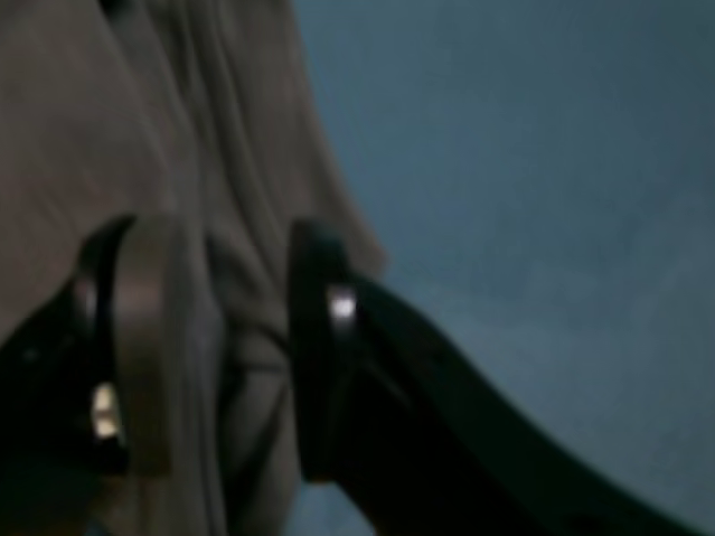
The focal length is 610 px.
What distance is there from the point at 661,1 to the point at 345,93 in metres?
0.072

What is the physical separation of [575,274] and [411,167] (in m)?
0.047

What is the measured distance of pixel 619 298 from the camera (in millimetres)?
160

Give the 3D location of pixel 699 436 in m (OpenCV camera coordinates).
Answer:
(0.077, 0.040, 0.160)

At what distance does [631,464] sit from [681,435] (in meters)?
0.013

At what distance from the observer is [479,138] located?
6.32 inches

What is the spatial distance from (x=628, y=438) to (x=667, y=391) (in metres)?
0.014

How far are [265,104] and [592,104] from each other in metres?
0.077

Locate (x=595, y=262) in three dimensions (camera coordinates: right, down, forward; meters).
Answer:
(0.054, -0.001, 0.160)

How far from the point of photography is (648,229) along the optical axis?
0.158 meters

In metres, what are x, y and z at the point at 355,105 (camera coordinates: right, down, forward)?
(-0.002, -0.041, 0.162)

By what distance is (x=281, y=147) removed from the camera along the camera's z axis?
0.519ft

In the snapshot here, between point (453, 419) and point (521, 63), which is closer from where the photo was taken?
point (453, 419)

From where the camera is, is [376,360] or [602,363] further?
[602,363]

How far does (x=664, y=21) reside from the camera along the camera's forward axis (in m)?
0.155

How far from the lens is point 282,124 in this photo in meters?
0.160

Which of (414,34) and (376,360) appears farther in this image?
(414,34)

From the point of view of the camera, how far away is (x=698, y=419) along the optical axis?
160 millimetres

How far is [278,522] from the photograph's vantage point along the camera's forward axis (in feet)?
0.511

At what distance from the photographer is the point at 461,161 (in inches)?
6.34

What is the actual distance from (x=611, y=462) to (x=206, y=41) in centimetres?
14.6
